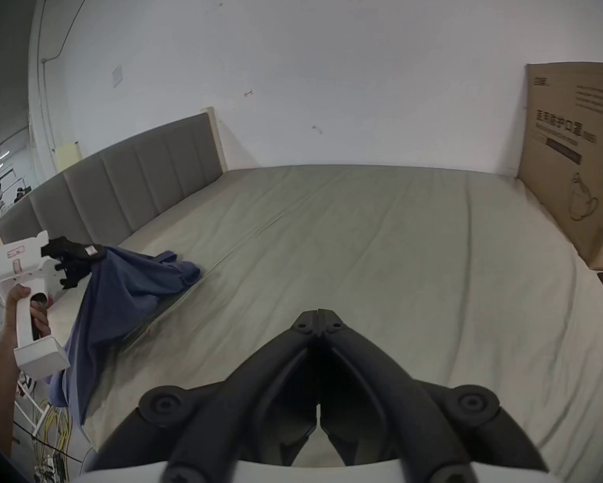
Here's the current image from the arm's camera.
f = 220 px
| farther from viewpoint pixel 148,127 vs pixel 378,158 | pixel 148,127 |
| farther from viewpoint pixel 135,126 vs pixel 271,54 | pixel 135,126 |
| pixel 296,173 observed depth | 37.1 in |
| Euclidean pixel 271,54–pixel 250,182 | 24.1 in |
| pixel 323,47 depth | 26.5 in |
| distance from camera to pixel 250,182 | 37.4 in |
| pixel 323,47 ↔ pixel 296,173 distance | 22.3 in |
